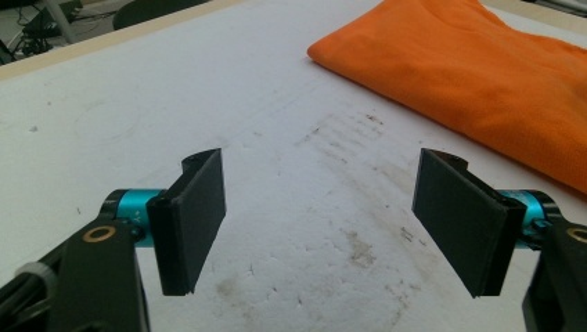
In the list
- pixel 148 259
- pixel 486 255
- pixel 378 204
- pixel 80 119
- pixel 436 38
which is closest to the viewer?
pixel 486 255

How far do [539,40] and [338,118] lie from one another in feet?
0.78

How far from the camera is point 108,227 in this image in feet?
0.23

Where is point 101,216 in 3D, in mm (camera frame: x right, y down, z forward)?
(-49, 13, 77)

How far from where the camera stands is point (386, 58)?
0.26 m

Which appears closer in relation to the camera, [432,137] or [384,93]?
[432,137]

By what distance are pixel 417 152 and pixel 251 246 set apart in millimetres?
138

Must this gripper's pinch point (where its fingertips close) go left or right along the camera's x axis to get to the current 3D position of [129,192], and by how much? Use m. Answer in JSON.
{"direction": "left", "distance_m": 0.056}

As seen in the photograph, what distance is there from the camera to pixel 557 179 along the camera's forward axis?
7.80 inches

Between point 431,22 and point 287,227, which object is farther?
point 431,22

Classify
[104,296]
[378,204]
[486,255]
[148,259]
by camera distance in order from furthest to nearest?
[378,204] > [148,259] > [486,255] > [104,296]

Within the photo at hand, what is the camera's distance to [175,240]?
74mm

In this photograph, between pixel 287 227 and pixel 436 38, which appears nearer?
pixel 287 227

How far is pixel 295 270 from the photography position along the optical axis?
0.16 metres

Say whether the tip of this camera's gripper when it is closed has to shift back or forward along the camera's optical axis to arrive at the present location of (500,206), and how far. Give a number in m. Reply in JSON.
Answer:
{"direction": "back", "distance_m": 0.041}

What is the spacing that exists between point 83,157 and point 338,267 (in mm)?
191

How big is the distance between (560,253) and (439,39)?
0.28 metres

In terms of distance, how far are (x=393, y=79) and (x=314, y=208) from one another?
0.457 ft

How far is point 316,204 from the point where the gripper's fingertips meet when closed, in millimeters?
79

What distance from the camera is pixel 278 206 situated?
0.613ft

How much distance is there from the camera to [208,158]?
0.323 feet

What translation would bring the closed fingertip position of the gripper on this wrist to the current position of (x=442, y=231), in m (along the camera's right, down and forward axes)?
(0.036, 0.014, -0.019)

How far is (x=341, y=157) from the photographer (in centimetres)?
21.6

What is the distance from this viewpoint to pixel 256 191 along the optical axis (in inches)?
7.66

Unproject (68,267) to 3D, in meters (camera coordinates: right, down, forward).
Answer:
(-0.043, 0.020, 0.057)

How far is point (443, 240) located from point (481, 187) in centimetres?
2.2

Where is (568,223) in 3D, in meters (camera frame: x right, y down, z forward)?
(0.066, 0.014, 0.071)
